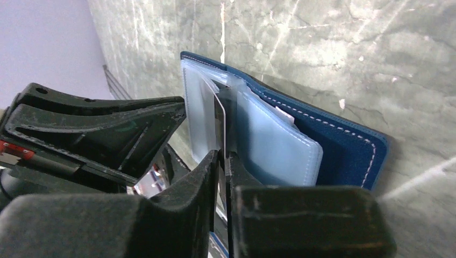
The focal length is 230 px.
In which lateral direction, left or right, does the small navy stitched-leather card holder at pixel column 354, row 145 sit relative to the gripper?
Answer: right
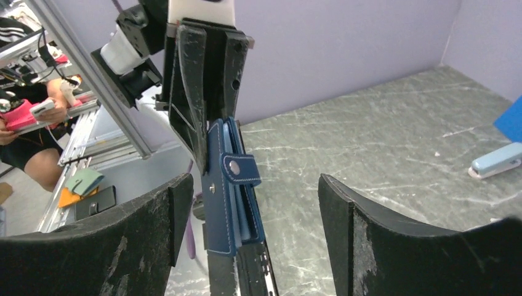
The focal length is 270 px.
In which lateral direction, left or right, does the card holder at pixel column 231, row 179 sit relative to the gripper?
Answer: left
